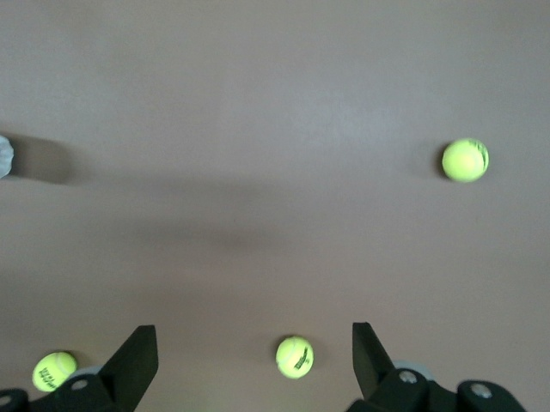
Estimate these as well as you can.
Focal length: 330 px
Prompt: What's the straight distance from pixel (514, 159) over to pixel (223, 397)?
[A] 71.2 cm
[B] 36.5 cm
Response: A

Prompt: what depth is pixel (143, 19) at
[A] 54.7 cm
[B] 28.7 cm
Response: A

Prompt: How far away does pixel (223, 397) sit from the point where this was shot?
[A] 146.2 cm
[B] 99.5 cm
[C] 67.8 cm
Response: C

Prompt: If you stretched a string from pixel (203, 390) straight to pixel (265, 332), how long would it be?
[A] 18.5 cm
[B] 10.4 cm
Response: A

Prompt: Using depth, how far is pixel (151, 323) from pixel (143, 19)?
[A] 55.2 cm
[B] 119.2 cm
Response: A

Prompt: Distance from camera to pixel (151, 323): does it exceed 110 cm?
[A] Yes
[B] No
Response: B

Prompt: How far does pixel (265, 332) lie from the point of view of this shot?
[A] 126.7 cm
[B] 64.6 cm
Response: B

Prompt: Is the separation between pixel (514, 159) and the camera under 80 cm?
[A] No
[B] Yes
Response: B

